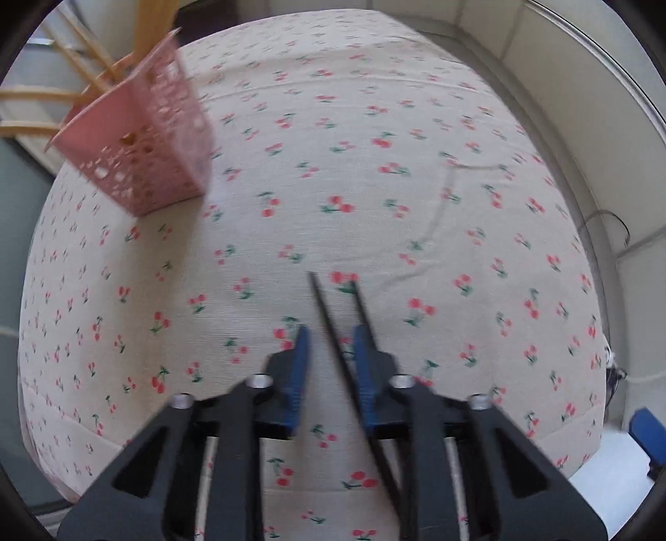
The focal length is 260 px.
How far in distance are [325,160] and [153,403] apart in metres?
0.182

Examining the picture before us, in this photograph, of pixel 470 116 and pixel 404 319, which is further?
pixel 470 116

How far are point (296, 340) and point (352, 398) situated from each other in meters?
0.039

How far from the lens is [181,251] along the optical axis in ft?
0.441

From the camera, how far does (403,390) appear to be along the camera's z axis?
7.4cm

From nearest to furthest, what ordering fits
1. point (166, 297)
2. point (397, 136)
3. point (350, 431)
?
point (350, 431) < point (166, 297) < point (397, 136)

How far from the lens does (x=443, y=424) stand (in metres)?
0.064

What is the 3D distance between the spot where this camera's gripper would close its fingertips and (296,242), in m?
0.054

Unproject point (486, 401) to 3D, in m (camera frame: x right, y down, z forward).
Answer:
(0.050, 0.042, 0.065)

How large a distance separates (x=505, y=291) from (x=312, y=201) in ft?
0.401

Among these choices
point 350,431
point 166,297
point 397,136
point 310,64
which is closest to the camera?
point 350,431

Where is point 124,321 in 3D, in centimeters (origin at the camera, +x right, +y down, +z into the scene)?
(-13.4, 3.2, 12.2)

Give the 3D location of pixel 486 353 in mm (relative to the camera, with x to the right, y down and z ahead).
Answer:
(81, 43, 113)

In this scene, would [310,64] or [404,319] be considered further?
[310,64]

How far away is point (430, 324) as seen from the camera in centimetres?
11.9

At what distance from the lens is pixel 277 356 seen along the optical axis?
9.4 centimetres

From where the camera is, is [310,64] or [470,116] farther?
[310,64]

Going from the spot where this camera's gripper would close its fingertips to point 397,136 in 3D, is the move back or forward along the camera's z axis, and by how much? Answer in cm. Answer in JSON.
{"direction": "forward", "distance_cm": 2.4}

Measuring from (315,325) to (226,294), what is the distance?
0.050m

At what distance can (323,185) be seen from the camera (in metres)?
0.144

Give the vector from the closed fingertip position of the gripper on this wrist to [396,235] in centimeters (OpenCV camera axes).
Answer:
(3.4, -5.4, 0.3)

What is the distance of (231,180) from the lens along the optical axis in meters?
0.148

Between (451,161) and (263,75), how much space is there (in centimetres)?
18.6

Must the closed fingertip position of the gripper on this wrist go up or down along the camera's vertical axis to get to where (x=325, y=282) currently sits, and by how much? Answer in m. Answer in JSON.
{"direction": "up", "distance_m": 0.029}

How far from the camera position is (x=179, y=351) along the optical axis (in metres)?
0.118

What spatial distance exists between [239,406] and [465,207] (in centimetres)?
15.3

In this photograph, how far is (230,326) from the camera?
0.399ft
